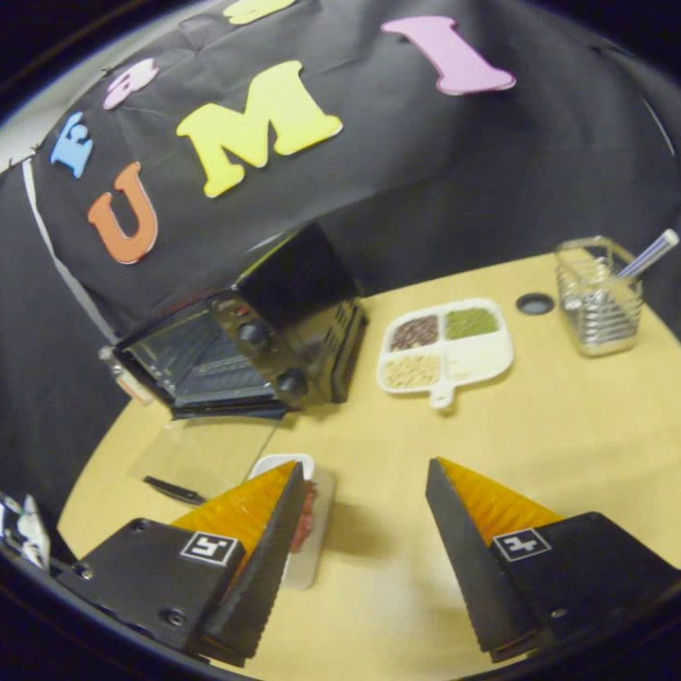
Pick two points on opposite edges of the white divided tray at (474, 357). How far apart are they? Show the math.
Physical span ~ 16.0 cm
Edges: (377, 372), (510, 339)
Apparent span = sqrt((510 - 377)**2 + (372 - 339)**2) = 137 px
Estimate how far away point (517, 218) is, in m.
0.503
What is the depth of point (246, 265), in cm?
30.2
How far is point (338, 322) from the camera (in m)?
0.399
